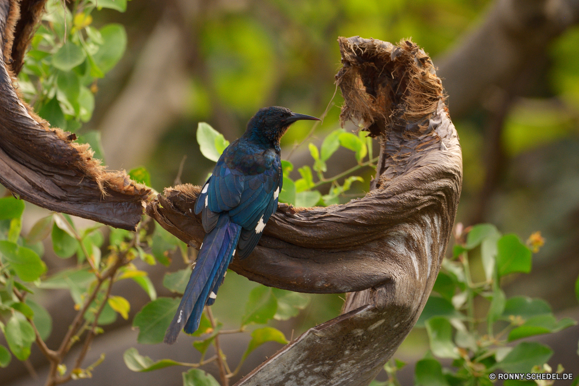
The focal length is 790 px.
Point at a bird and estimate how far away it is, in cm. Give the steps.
Position in the image: (235, 208)
Edge pixels: (172, 342), (278, 106)
Size in pixels = sqrt((278 - 172)^2 + (342 - 106)^2) = 259 px
Actual size: about 23.9 cm
Depth = focal length * actual size / size in pixels = 790 * 23.9 / 259 = 72.9 cm
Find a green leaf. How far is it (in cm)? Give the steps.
Position in the image: (539, 326)
Edge pixels: (509, 333), (574, 320)
Size in pixels = sqrt((574 - 509)^2 + (333 - 320)^2) = 66 px
Actual size: about 7.1 cm
Depth = focal length * actual size / size in pixels = 790 * 7.1 / 66 = 85.0 cm
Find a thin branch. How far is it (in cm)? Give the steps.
Position in the image: (218, 352)
Edge pixels: (208, 306), (226, 385)
Size in pixels = sqrt((226 - 208)^2 + (385 - 306)^2) = 81 px
Actual size: about 8.4 cm
Depth = focal length * actual size / size in pixels = 790 * 8.4 / 81 = 81.9 cm
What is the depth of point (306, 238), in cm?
70.8
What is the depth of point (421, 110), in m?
0.782
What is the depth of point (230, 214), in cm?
72.7
